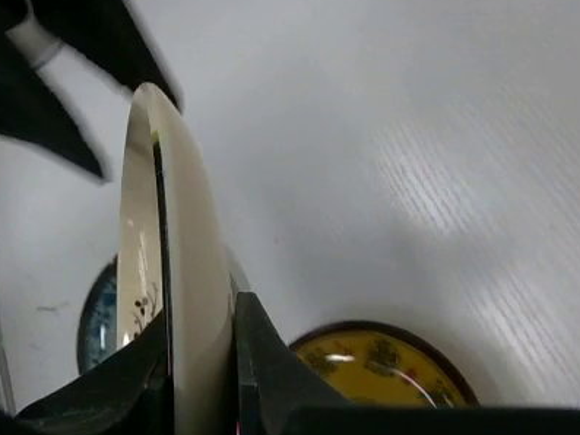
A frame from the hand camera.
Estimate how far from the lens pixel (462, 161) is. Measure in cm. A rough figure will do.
37 centimeters or so.
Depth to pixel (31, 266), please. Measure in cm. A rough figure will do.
The depth is 53 centimeters.
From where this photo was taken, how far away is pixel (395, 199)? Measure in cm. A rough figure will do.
Somewhere near 38 centimeters.
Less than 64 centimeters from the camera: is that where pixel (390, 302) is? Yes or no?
yes
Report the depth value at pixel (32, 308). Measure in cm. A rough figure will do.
Maybe 51 centimeters.
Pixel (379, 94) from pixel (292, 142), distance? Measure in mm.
About 71 millimeters, straight-line.
